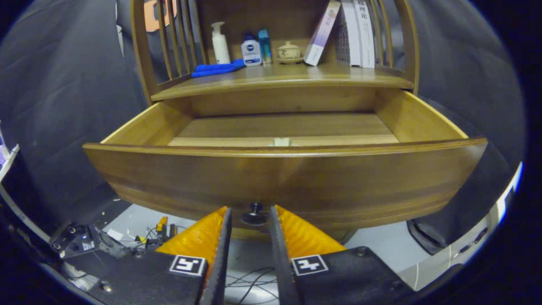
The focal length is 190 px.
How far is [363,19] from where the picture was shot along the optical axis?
0.303 m

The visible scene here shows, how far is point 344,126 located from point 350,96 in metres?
0.103

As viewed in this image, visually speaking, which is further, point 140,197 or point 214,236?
point 140,197

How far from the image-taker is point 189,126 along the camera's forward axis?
0.442 m

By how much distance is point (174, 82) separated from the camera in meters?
0.400

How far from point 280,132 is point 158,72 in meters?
1.007

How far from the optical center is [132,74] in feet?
2.759

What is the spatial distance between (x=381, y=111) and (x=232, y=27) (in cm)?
56.5

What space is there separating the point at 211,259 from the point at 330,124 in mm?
371

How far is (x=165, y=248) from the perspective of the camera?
3.01 inches

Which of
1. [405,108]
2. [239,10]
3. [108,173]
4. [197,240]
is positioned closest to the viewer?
[197,240]

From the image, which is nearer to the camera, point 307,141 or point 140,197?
point 140,197

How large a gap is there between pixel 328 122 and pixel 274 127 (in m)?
0.124

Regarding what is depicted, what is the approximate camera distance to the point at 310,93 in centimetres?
41.4

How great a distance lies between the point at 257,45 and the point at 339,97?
32.7 centimetres

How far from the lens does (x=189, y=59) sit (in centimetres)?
46.6

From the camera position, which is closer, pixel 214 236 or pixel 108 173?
pixel 214 236

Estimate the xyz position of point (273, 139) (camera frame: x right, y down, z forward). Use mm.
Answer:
(6, -29, 353)

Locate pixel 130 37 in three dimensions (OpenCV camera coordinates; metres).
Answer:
(-0.899, -0.836, 0.685)

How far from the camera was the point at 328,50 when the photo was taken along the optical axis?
1.658 feet

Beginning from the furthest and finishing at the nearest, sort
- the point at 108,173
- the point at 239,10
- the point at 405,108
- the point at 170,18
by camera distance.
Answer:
the point at 239,10, the point at 170,18, the point at 405,108, the point at 108,173

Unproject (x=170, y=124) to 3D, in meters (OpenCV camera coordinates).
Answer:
(-0.234, -0.070, 0.379)

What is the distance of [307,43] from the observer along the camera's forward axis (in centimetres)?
51.0
